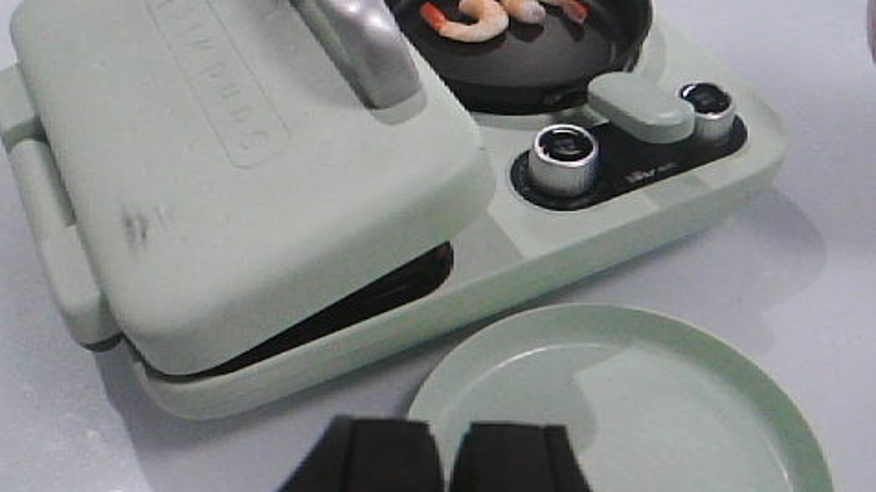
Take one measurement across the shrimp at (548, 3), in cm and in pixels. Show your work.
Physical size ~ 5.1 cm
Edge pixels: (502, 3), (584, 3)
Size in pixels = 584 - 502 = 82 px
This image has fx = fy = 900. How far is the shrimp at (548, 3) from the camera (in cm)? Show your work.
Distance from the camera = focal length * physical size / size in pixels = 900 * 5.1 / 82 = 56.0 cm
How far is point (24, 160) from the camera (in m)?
0.427
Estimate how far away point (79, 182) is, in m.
0.389
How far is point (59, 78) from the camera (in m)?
0.428
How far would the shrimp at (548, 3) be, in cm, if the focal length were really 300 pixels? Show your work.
Distance from the camera = focal length * physical size / size in pixels = 300 * 5.1 / 82 = 18.7 cm
